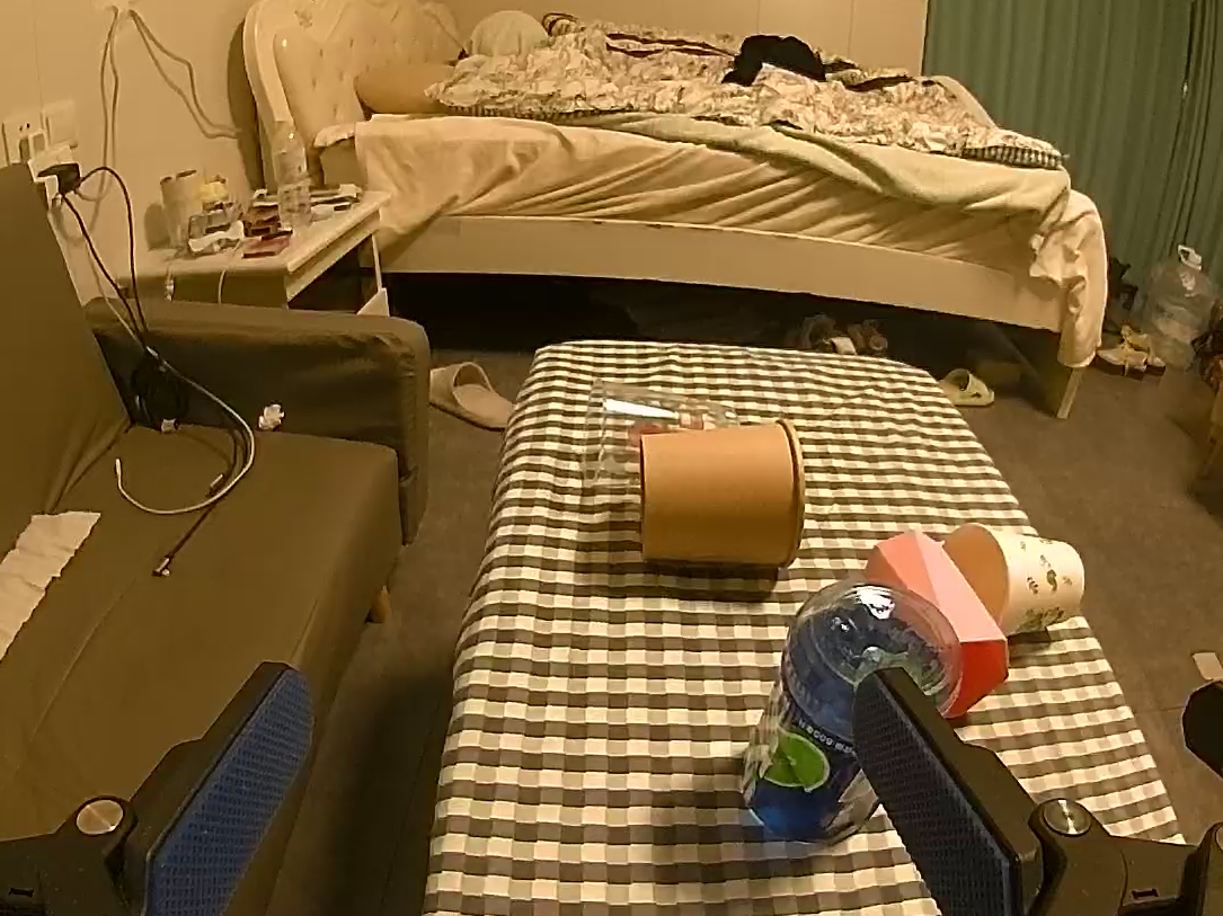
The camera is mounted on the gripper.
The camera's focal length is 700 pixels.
First claim: the brown paper cup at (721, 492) is not nearer the camera than the blue plastic bottle at (804, 777). Second claim: the blue plastic bottle at (804, 777) is not nearer the camera than the brown paper cup. Which is accurate, the second claim or the first claim? the first claim
If the two objects were slid sideways until they lined up along the camera's line of sight, which would block the other from view, the brown paper cup or the blue plastic bottle at (804, 777)? the blue plastic bottle
